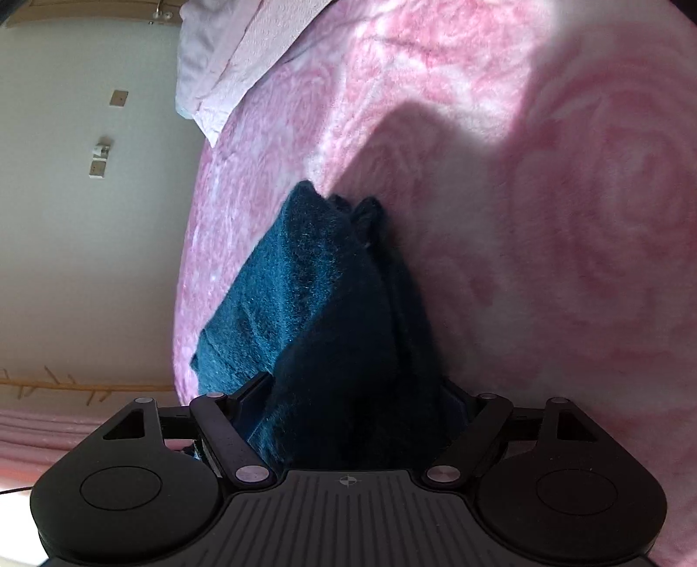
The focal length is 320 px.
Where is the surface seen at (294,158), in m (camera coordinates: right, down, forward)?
(-0.051, -0.129, 0.268)

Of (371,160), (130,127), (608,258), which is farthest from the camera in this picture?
(130,127)

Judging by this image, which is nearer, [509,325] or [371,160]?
[509,325]

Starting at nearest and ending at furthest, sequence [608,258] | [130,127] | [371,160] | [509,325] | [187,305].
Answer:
[608,258] → [509,325] → [371,160] → [187,305] → [130,127]

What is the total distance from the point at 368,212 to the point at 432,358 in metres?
0.085

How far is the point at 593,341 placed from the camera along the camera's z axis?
0.085 metres

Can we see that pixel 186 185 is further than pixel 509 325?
Yes

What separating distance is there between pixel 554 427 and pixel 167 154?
175.5 cm

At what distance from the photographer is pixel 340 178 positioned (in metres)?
0.210

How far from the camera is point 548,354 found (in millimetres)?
100

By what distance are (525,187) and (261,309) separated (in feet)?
0.449

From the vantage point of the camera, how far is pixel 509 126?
10.9cm

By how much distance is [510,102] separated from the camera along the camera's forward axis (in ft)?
0.350

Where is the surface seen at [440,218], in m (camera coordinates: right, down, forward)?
(0.042, -0.039, 0.143)

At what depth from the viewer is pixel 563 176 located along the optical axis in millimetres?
93

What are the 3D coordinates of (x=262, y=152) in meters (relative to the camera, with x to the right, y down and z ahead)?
(-0.107, -0.179, 0.348)

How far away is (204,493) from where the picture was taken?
49 millimetres

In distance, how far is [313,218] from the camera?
13.8 cm

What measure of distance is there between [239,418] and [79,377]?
206.3 centimetres

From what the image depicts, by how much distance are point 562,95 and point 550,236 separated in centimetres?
5.9

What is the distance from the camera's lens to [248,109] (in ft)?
1.388

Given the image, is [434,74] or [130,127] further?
[130,127]

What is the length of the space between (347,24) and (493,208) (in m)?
0.224
